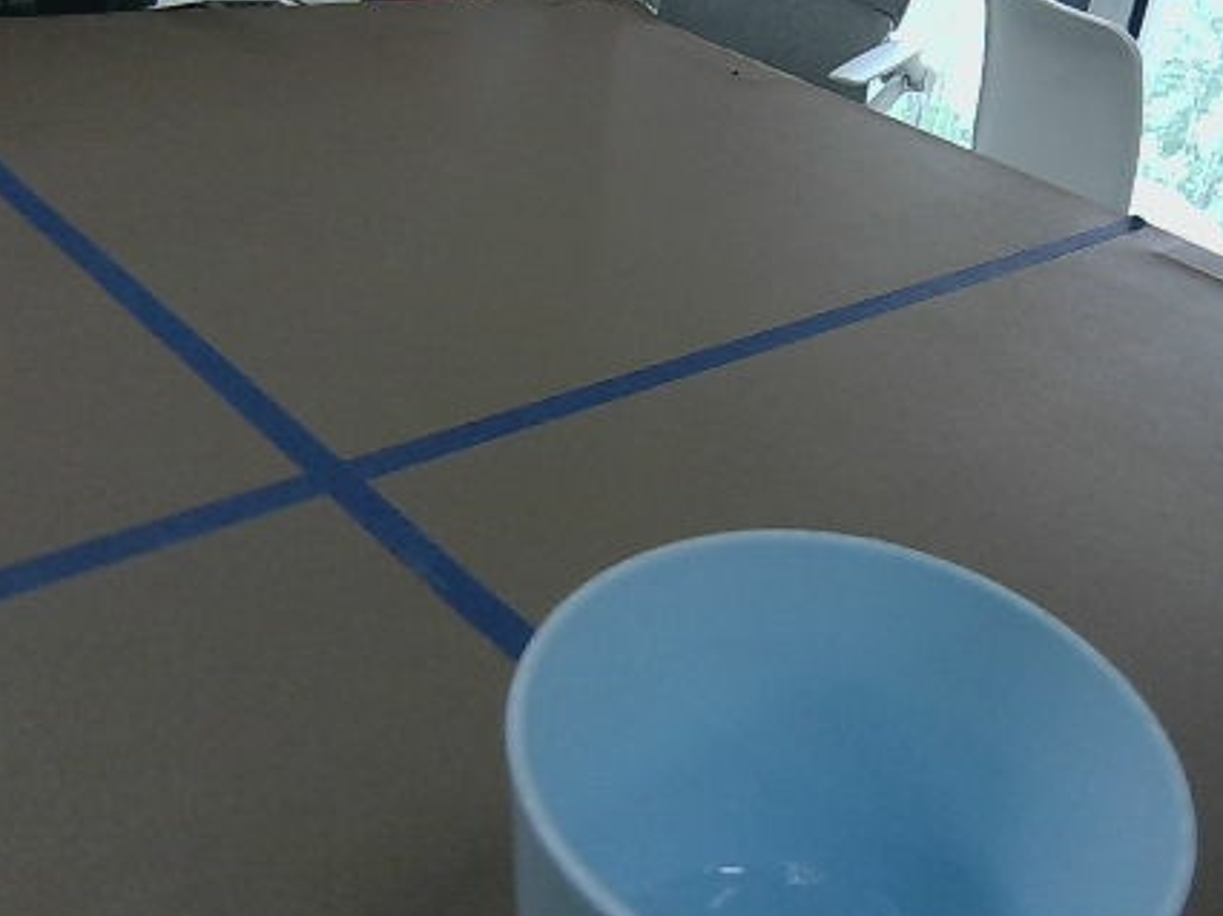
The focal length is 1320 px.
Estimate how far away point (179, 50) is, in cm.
60.7
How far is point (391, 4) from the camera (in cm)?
74.8
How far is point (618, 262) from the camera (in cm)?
47.6
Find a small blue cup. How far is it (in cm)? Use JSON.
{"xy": [842, 799], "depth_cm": 20.0}
